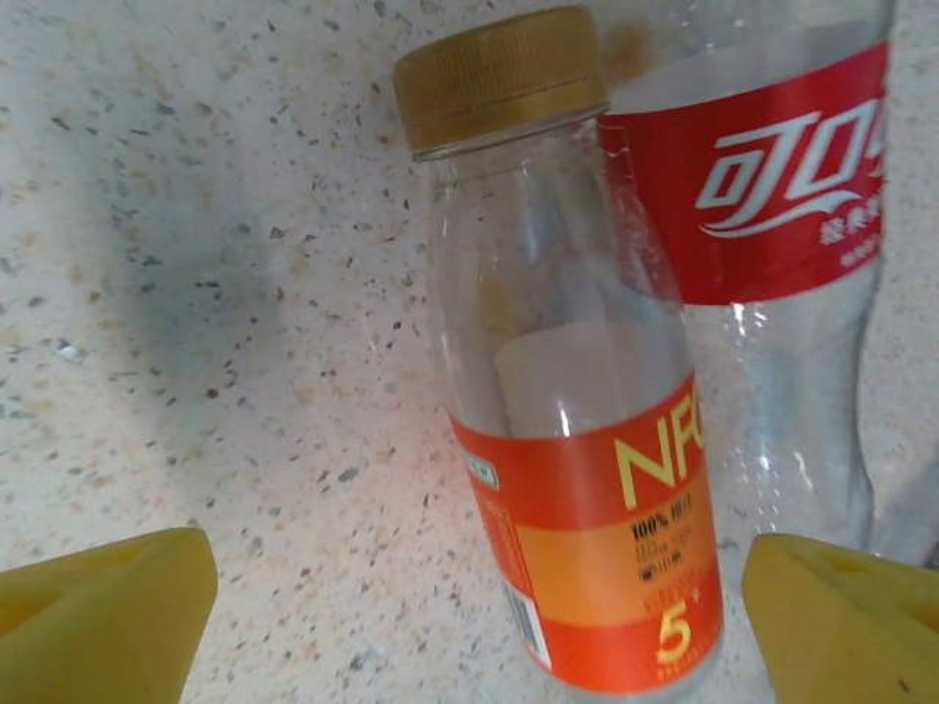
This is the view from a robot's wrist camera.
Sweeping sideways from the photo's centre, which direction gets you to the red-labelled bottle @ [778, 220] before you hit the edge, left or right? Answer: right
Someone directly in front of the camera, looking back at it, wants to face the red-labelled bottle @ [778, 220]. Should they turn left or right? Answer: left
